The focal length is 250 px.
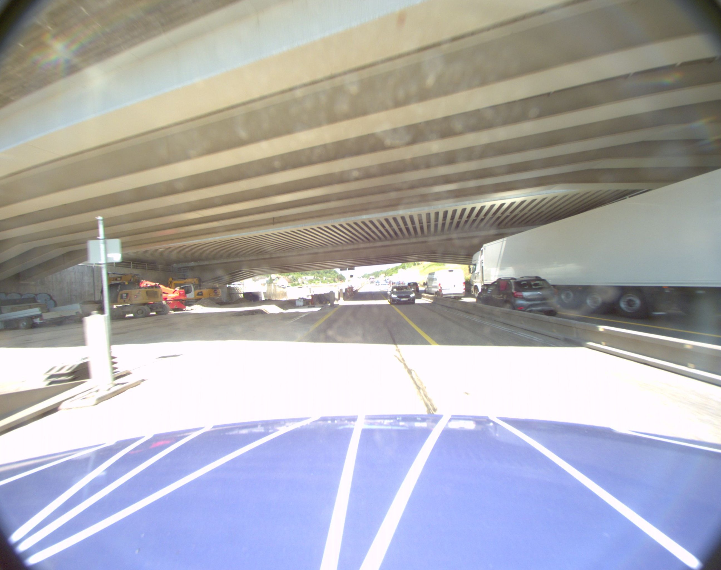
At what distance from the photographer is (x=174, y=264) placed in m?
43.6

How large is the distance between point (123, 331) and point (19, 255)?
10.0 meters

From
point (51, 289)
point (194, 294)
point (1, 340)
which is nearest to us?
point (1, 340)

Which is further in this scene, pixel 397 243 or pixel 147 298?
pixel 397 243

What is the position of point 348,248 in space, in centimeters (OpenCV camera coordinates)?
(-181, -546, 3516)

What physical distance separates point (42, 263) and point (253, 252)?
1816cm

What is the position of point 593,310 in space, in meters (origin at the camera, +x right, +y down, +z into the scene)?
(10.73, 1.05, 11.73)

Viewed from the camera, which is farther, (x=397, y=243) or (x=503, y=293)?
(x=397, y=243)

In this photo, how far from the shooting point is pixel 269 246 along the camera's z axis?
30072 millimetres

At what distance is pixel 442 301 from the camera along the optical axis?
16196mm

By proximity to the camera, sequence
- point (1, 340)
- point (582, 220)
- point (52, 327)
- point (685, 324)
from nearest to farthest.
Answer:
point (685, 324)
point (582, 220)
point (1, 340)
point (52, 327)

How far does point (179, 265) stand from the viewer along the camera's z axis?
43310 millimetres

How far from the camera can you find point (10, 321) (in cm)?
1688

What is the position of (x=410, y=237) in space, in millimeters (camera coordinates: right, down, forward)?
(5671, -5940, 29746)

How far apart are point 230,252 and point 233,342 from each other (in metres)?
29.0

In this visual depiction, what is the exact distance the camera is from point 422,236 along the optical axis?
29608 mm

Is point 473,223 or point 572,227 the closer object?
point 572,227

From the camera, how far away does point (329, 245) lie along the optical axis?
104 ft

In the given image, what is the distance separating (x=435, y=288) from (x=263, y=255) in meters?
28.1

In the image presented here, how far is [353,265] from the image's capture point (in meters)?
45.6

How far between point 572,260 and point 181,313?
2926 cm

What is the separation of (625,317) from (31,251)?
31819 mm

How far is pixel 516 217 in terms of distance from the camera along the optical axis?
77.6ft
